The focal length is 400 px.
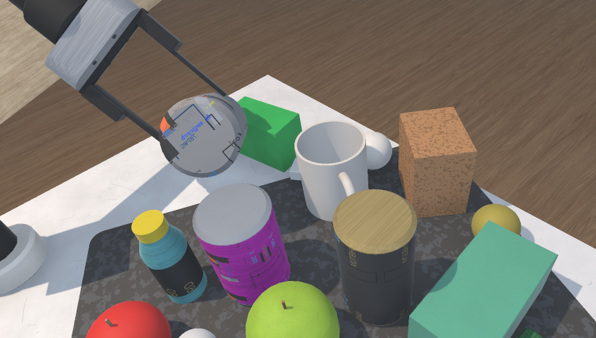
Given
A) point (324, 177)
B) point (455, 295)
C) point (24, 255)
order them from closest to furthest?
1. point (455, 295)
2. point (324, 177)
3. point (24, 255)

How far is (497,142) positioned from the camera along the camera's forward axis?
5.736 feet

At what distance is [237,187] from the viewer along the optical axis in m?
0.381

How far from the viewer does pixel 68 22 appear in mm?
389

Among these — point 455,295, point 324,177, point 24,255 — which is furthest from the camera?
point 24,255

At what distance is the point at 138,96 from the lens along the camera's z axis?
2.567 metres

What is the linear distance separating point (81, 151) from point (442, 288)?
7.542 ft

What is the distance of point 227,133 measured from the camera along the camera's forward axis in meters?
0.386

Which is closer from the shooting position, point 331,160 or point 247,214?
point 247,214

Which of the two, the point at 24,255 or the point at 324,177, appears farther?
the point at 24,255

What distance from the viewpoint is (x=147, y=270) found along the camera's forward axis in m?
0.464

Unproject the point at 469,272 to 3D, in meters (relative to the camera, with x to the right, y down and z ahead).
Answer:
(0.145, 0.088, 0.338)

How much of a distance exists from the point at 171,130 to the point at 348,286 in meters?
0.219

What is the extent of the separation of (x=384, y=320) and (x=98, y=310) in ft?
1.001

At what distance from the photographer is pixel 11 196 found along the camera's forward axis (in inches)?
79.00

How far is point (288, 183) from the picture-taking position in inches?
21.03

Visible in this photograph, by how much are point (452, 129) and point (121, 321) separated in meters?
0.367

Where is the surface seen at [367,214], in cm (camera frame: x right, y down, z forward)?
(5.6, 3.6, 31.7)

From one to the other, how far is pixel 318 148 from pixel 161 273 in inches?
9.00

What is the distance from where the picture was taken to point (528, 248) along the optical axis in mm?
346

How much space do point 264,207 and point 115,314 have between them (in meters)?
0.160

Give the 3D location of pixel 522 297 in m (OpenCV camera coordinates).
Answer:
(0.178, 0.102, 0.316)
